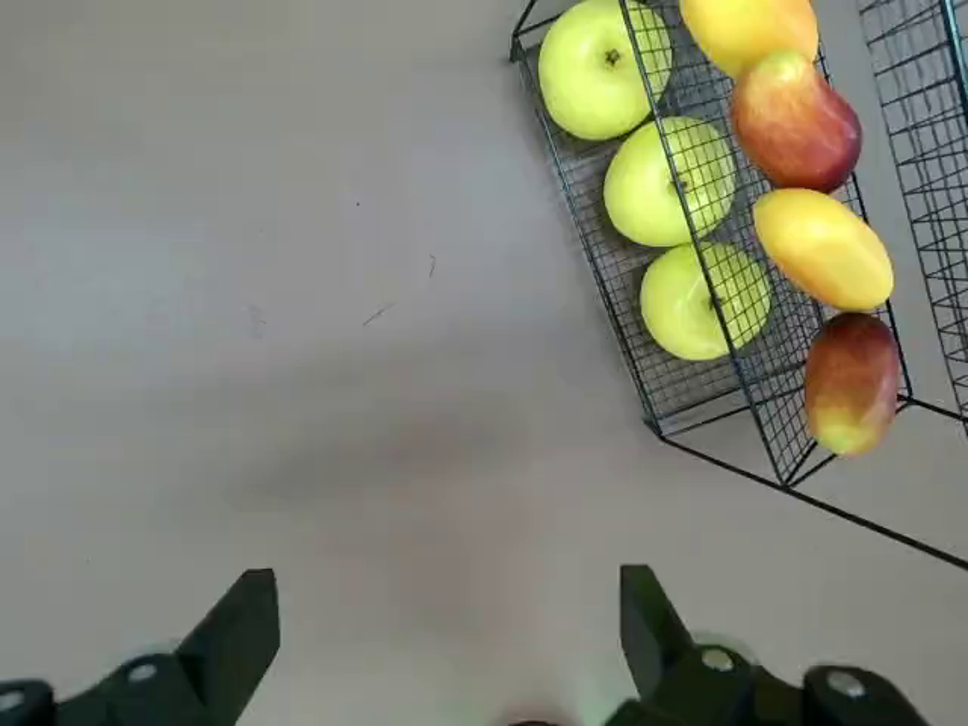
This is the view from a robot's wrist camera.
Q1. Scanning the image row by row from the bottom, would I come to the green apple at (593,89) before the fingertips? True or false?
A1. false

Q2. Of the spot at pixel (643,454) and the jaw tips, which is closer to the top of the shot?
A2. the spot at pixel (643,454)

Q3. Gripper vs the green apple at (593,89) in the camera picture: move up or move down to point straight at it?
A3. up

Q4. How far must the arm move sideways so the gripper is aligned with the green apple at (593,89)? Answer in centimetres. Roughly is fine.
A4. right 9 centimeters

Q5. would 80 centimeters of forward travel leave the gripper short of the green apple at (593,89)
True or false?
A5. false

